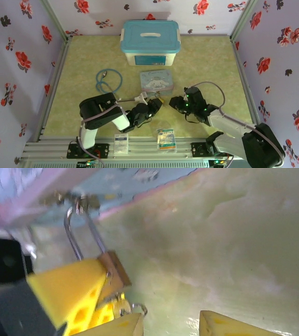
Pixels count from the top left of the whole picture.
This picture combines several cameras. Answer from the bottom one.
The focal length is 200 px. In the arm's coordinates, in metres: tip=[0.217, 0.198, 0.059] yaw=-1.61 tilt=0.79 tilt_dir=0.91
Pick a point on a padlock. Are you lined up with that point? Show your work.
Padlock: at (113, 272)
Going straight down, the gripper lands at: (217, 297)
Error right in the picture ≈ -0.044 m
Error up in the picture ≈ 0.019 m
Picture right, in the arm's axes = (cos(yaw), sin(yaw)) = (cos(-1.61), sin(-1.61)) = (-0.039, -0.999)
Picture up, in the arm's axes = (-sin(yaw), cos(yaw)) = (0.999, -0.039)
Move = error right × picture right + error up × picture up = -0.044 × (-0.039, -0.999) + 0.019 × (0.999, -0.039) = (0.021, 0.043) m
Goal = tip + move = (0.217, 0.198) + (0.021, 0.043) = (0.238, 0.241) m
Distance to move = √(0.021² + 0.043²) = 0.048 m
Lined up (within 0.02 m)? 0.048 ≥ 0.02, so no
